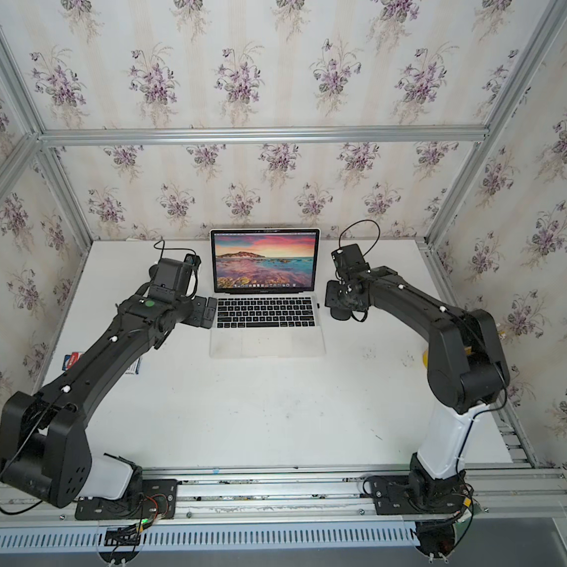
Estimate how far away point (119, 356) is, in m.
0.508
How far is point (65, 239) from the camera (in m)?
1.140
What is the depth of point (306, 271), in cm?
104.3
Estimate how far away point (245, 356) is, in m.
0.952
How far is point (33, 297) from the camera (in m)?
0.972
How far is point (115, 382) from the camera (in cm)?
50.9
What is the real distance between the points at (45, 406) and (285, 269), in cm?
72.5
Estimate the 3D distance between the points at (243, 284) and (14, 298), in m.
0.591
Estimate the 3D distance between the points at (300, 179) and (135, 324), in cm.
74.2
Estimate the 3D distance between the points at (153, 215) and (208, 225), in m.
0.185
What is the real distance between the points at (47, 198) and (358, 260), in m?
0.892
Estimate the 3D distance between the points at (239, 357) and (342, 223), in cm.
59.3
